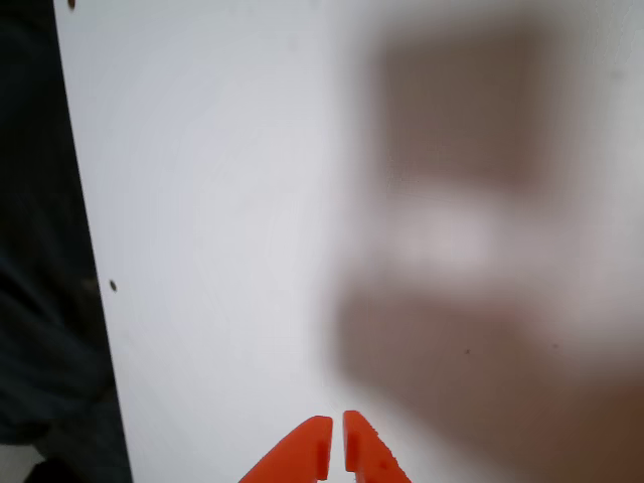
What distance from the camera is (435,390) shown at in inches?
5.09

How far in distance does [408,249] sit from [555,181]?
0.045m

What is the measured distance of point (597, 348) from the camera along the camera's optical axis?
99 mm

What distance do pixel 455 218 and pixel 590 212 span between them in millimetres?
33

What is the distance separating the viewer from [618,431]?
10.3cm

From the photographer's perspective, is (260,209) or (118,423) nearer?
(260,209)

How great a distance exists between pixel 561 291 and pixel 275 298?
104mm

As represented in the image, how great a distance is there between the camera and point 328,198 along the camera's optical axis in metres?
0.125

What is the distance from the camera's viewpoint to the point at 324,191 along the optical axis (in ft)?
0.410

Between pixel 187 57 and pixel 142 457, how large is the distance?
11.90 inches

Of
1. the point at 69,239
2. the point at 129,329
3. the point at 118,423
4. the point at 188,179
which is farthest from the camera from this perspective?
the point at 118,423

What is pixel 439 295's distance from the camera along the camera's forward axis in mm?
116

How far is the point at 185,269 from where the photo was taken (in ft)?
0.582

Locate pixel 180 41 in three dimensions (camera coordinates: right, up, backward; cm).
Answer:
(-5.3, 7.8, -13.4)

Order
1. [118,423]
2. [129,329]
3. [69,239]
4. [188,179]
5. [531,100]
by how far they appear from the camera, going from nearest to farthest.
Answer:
[531,100] < [188,179] < [129,329] < [69,239] < [118,423]

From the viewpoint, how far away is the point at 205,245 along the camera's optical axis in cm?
16.4

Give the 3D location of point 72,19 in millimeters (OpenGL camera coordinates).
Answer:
(-114, 105, -159)

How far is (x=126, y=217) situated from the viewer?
188 millimetres

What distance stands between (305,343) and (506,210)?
0.316ft

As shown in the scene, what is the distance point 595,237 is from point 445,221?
38mm

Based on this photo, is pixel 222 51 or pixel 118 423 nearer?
pixel 222 51

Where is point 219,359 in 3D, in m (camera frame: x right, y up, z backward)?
(-0.054, -0.061, -0.188)

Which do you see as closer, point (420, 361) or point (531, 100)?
point (531, 100)
